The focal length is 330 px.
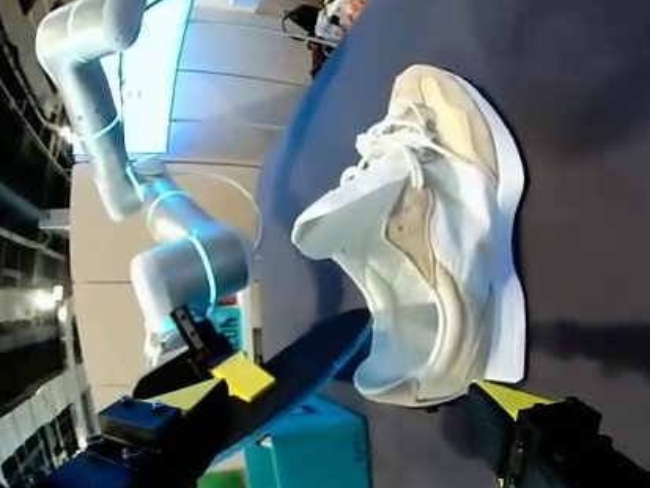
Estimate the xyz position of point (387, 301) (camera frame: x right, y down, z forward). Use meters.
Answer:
(0.049, 0.045, 0.256)

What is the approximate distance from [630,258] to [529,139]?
11.9cm

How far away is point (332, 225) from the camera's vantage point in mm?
198

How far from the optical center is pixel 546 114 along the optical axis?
19.4 cm

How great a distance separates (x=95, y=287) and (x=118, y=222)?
1.561 feet

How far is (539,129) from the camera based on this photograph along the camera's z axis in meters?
0.20

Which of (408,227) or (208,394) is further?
(408,227)

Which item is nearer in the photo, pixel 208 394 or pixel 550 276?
pixel 208 394

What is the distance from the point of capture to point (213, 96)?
2.28 m

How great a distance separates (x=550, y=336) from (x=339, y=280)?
1.164 feet

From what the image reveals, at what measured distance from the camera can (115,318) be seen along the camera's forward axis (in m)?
1.95

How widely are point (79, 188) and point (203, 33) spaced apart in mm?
1567

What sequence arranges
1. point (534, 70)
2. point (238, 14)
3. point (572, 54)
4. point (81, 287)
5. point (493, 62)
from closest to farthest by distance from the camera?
point (572, 54) < point (534, 70) < point (493, 62) < point (81, 287) < point (238, 14)

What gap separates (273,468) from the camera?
0.67m

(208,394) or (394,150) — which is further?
(394,150)

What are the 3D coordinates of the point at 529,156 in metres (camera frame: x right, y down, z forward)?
(0.154, -0.069, 0.213)

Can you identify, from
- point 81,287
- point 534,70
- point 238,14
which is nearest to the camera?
point 534,70

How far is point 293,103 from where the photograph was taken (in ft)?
8.39

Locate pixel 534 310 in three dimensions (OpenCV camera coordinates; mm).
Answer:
(153, 48, 207)

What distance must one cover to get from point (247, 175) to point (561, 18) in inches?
89.58

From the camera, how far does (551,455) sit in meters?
0.05

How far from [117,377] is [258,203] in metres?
1.89

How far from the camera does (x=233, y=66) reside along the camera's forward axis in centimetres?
235.6
